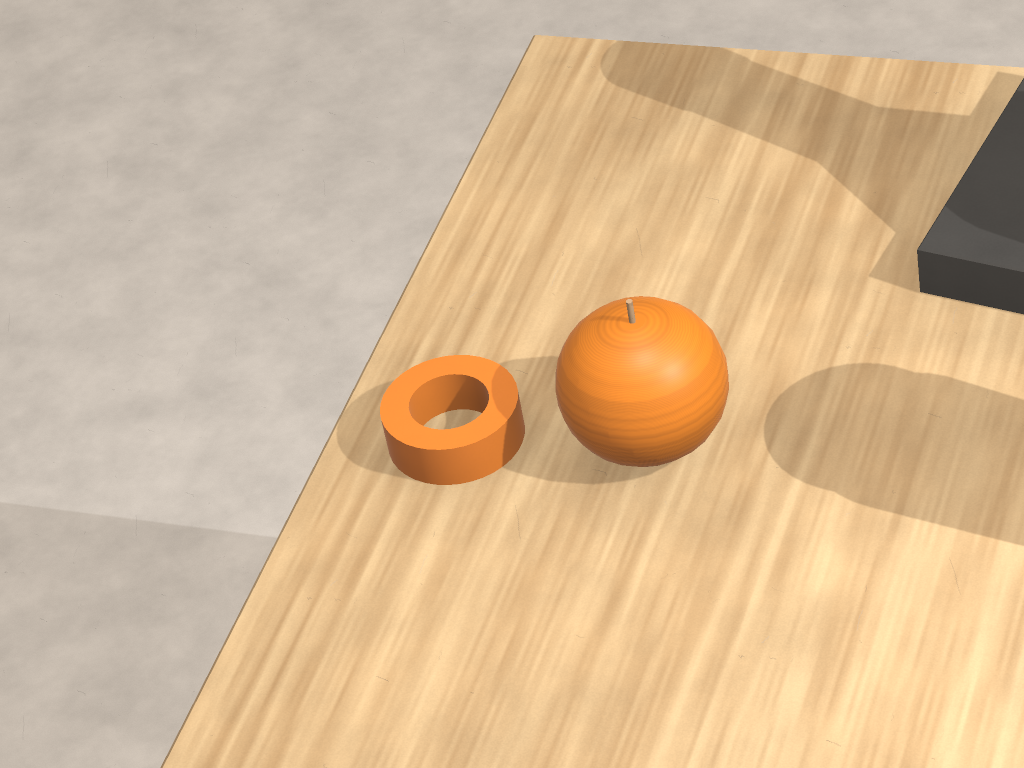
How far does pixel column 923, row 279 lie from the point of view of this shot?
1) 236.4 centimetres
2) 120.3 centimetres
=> 2
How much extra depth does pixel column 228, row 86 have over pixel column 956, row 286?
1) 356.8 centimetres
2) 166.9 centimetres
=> 2
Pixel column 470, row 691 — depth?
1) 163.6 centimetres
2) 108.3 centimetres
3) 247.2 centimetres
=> 2
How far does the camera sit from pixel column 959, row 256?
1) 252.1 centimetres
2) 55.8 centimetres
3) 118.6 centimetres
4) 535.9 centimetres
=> 3
